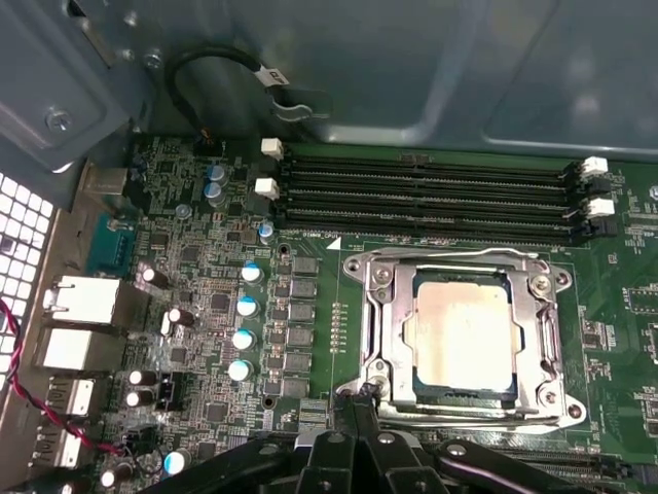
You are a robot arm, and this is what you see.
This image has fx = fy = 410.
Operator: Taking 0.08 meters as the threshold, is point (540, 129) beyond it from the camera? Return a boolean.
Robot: true
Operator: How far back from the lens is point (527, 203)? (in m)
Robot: approx. 0.195 meters
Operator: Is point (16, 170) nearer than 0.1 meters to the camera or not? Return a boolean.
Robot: false
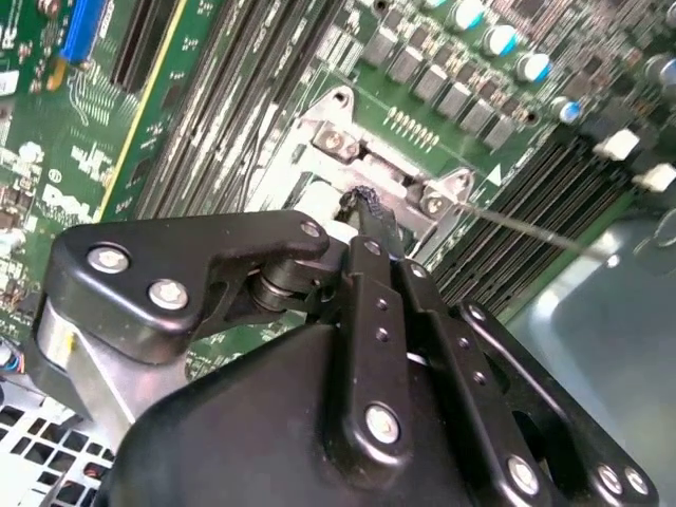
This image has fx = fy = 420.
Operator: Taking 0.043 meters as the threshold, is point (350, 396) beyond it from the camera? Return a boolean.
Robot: true
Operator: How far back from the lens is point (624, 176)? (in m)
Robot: approx. 0.146 meters
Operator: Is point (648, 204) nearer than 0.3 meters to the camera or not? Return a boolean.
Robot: true
